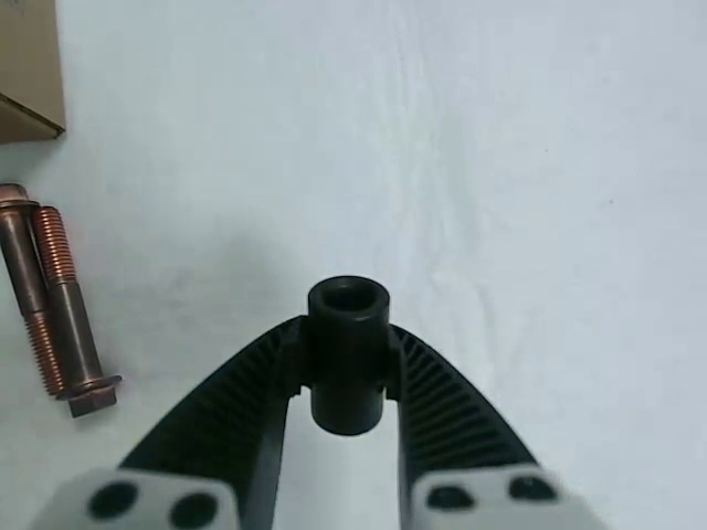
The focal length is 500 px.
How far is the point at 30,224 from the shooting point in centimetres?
17.7

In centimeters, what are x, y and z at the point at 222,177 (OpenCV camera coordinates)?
(-5.1, -3.2, 18.2)

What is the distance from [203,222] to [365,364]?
89 millimetres

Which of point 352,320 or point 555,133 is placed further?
point 555,133

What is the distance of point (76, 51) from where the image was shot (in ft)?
0.607

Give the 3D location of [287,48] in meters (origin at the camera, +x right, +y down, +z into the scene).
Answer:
(-0.028, -0.080, 0.184)

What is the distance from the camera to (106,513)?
0.228ft

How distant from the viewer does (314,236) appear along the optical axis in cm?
18.0

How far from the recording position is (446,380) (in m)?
0.110

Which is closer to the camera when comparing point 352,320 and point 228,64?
point 352,320

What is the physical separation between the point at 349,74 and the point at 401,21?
2.7cm

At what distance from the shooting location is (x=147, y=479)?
7.6 cm

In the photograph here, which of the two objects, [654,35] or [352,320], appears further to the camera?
[654,35]

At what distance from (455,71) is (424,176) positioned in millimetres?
40

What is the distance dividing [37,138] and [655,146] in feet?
0.736

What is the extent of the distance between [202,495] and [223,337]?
109 millimetres

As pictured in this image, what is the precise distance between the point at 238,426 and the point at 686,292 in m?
0.163

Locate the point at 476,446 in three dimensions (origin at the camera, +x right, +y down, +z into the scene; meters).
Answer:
(0.020, 0.032, 0.089)

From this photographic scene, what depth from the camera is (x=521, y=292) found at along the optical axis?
17.8 cm

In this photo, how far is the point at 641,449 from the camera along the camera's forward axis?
0.572 ft

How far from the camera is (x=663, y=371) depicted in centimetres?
17.6
